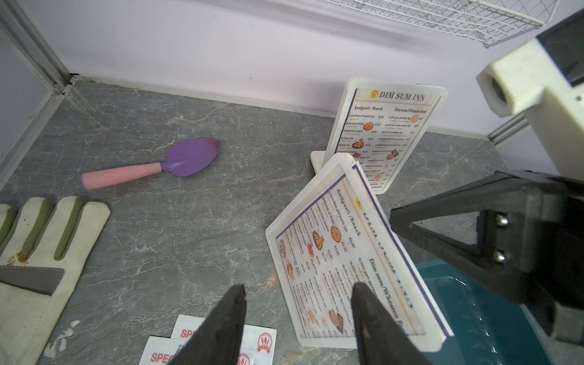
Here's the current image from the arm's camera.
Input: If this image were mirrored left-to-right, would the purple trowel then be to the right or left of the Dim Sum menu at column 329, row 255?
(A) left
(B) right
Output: (B)
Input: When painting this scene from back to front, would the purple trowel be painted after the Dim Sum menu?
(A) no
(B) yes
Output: (A)
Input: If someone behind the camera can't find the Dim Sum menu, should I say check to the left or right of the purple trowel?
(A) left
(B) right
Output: (B)
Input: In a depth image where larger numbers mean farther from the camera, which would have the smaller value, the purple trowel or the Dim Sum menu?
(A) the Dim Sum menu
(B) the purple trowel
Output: (A)
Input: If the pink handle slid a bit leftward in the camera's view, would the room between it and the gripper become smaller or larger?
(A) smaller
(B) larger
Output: (B)
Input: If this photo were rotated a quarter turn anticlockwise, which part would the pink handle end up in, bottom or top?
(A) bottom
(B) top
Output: (A)
